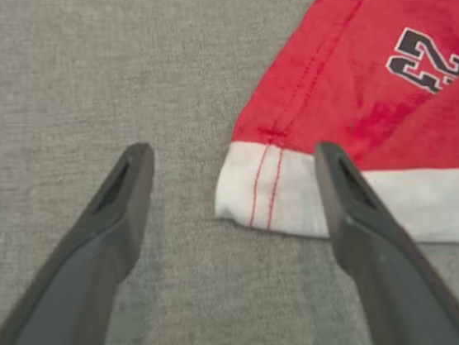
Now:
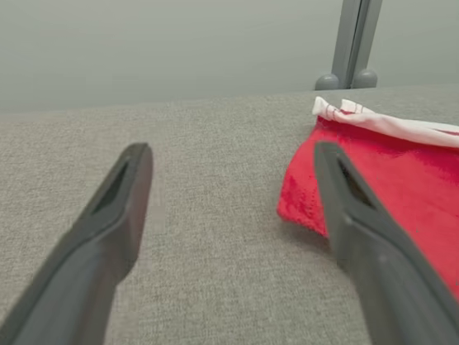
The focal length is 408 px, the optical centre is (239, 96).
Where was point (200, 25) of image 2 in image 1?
out of view
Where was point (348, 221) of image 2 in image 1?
on the gripper
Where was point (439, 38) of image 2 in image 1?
out of view
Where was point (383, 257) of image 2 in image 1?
on the gripper
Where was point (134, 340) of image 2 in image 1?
out of view
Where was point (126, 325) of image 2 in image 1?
out of view
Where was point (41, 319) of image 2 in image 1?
on the gripper
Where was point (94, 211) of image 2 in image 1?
on the gripper
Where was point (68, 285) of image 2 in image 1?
on the gripper
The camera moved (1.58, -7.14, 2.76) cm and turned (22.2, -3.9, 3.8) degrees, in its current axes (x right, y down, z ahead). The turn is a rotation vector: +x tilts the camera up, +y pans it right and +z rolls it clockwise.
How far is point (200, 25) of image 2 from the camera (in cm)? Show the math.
Same point in image 1: out of view, so can't triangulate
Estimated depth ≈ 58.3 cm
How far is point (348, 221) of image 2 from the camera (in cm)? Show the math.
Same point in image 1: it moves with the camera, so can't triangulate
Estimated depth ≈ 7.8 cm
